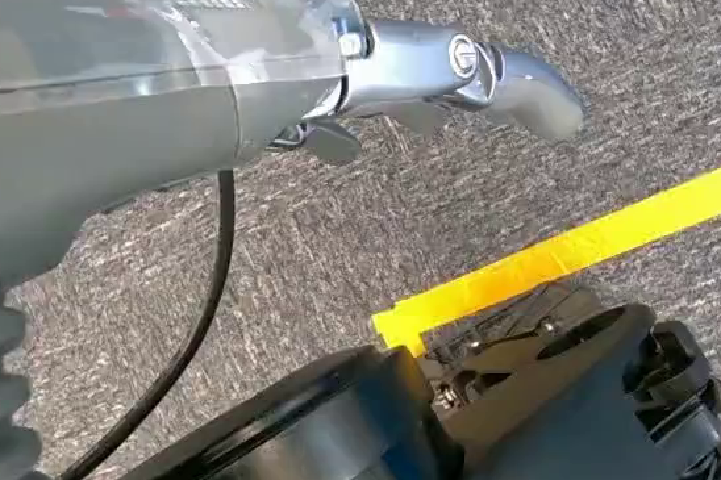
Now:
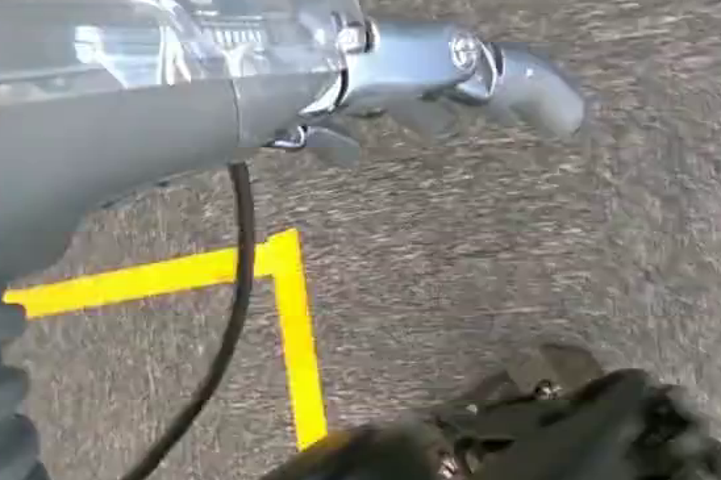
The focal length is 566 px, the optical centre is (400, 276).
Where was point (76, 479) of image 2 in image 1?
[47, 444]
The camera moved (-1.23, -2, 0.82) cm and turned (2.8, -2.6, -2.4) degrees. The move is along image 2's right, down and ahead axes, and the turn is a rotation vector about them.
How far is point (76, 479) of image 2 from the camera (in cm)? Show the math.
Same point in image 1: (47, 444)
Lens distortion: small
Without the rotation = (47, 444) rotated by (-2.8, 2.6, 2.4) degrees = (70, 455)
Parallax in y = 455 - 479 = -24 px
Pixels from centre = 455 - 276 = 179 px
Depth = (focal length * move down - pixels from centre * move ahead) / parallax = (566 * (-2) - 179 * 0.82) / (-24) = (-1132 - 146.78) / (-24) = -1278.78 / (-24) = 53.3 cm
